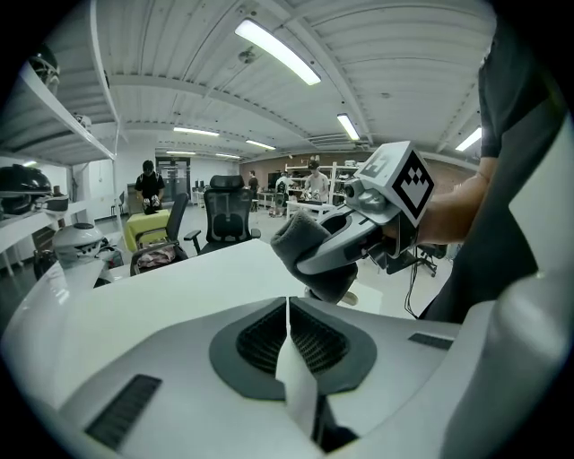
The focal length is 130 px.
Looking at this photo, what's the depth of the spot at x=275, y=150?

494.0 centimeters

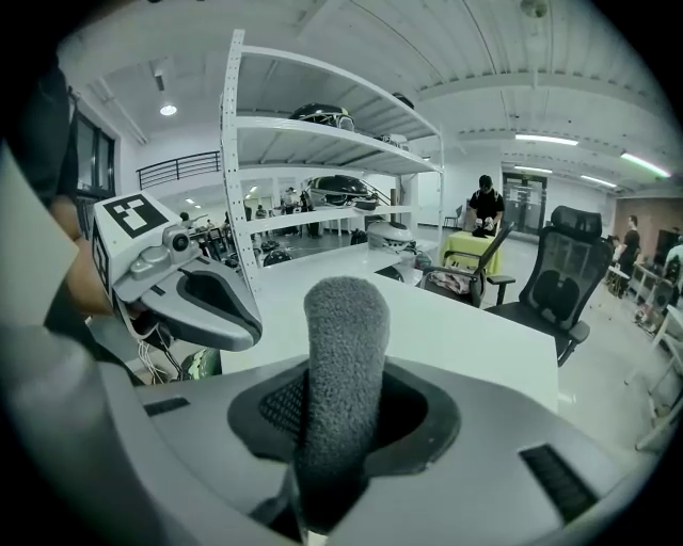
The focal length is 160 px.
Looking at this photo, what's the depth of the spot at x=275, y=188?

589.4 centimeters

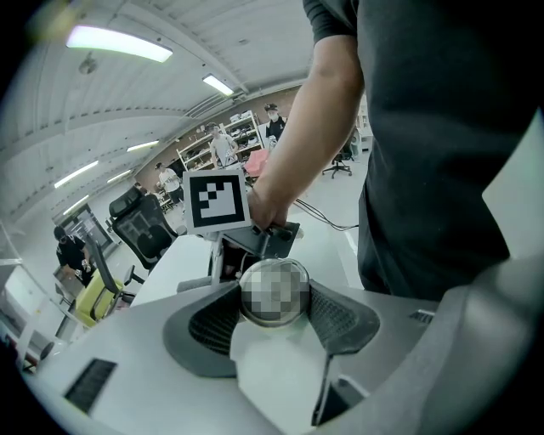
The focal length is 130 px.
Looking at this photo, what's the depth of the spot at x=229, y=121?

347.9 centimeters

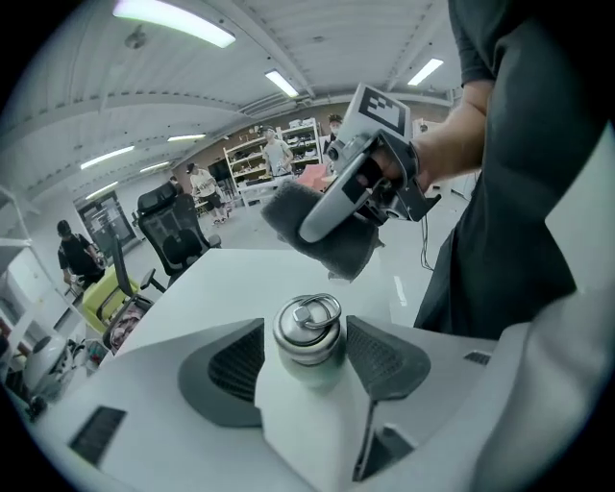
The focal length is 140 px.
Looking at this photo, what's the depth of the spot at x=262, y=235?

239.2 centimeters

